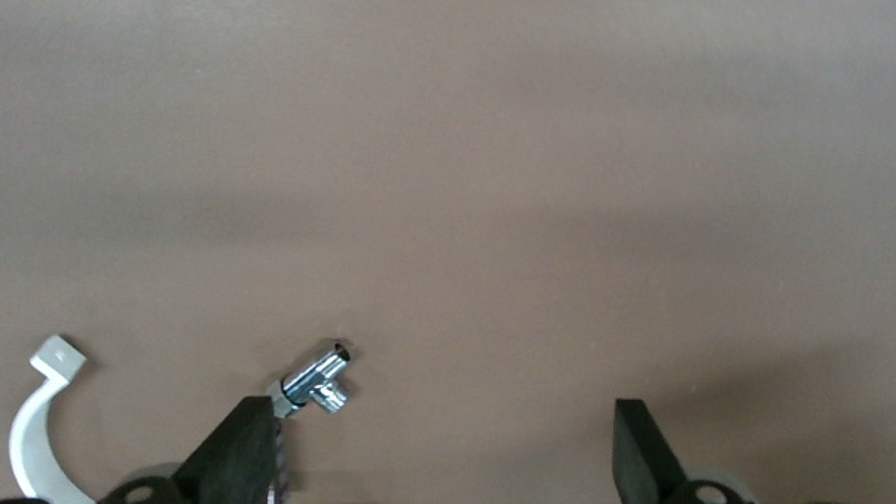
left or right for the chrome fitting near (x=318, y=375)
Format: JSON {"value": "left"}
please estimate depth for the chrome fitting near (x=318, y=375)
Use cm. Format: JSON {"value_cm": 37.1}
